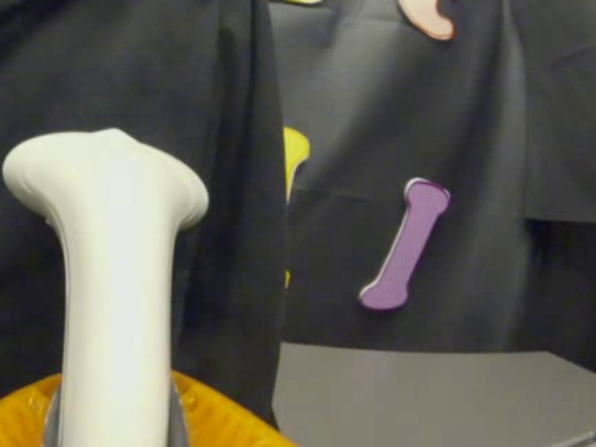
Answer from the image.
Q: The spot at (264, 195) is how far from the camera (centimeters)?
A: approx. 32 centimeters
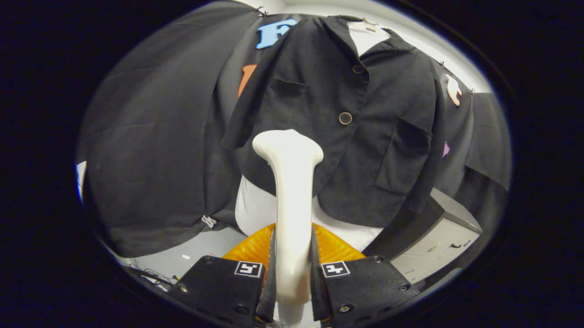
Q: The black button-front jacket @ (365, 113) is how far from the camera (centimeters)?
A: approx. 22 centimeters
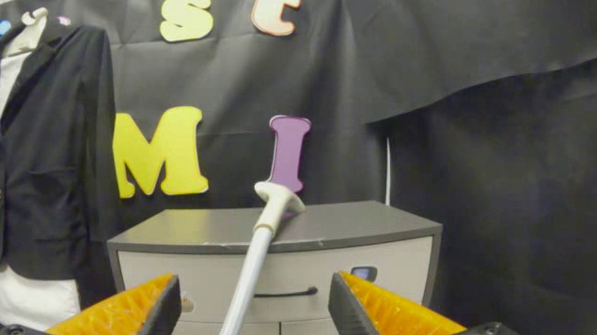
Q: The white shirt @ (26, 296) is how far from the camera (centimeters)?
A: approx. 35 centimeters
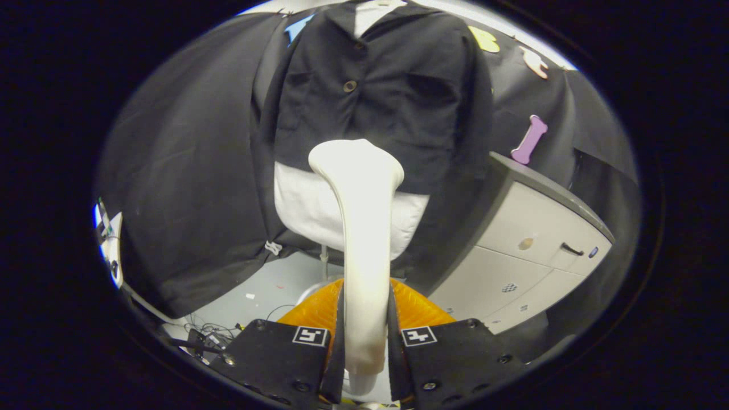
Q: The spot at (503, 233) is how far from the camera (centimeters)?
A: approx. 27 centimeters
